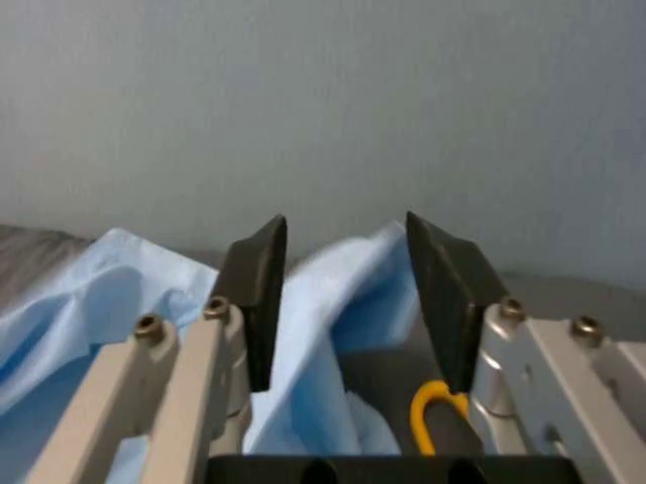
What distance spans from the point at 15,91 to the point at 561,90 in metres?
0.760

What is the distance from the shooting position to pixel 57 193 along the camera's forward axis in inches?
23.57

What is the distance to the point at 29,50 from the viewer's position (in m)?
0.478

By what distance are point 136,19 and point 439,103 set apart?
382mm

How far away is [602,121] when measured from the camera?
0.320 meters

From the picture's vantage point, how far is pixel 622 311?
1.145 feet

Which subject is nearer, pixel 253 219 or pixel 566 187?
pixel 566 187

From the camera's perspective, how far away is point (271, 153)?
43.9cm

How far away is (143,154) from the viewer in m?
0.499

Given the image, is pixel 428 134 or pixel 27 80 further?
pixel 27 80

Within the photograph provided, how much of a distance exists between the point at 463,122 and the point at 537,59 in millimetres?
77

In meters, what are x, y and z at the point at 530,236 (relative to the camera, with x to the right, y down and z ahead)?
(0.254, -0.008, 0.389)

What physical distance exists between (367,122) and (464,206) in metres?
0.141

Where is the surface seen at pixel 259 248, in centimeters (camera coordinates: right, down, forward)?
(-2.1, 0.1, 11.5)

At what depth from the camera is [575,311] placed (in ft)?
1.174

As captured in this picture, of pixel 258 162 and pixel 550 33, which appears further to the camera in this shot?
pixel 258 162

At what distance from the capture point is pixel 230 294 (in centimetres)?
9.7

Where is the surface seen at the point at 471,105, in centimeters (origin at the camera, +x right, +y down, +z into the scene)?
(16.3, -11.2, 34.7)

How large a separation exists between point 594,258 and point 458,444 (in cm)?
26.4

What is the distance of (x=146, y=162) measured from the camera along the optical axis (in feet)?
1.657

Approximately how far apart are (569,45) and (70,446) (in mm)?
409
